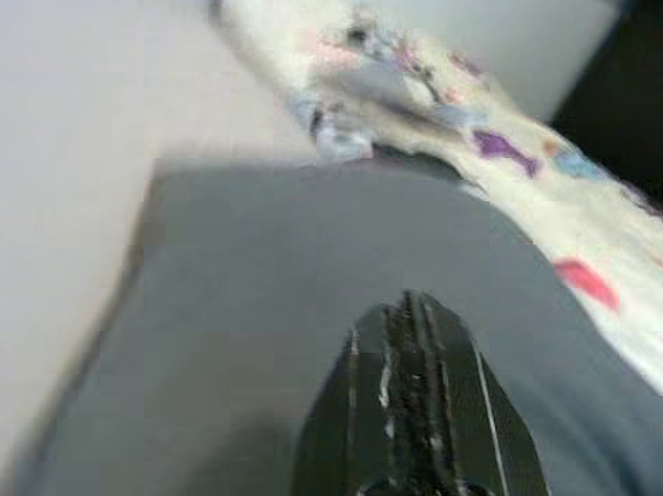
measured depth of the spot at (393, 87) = 714 millimetres
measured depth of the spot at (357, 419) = 76 millimetres
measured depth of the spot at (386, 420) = 76 millimetres
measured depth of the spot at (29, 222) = 309 millimetres
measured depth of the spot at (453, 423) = 76 millimetres
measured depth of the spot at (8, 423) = 219 millimetres
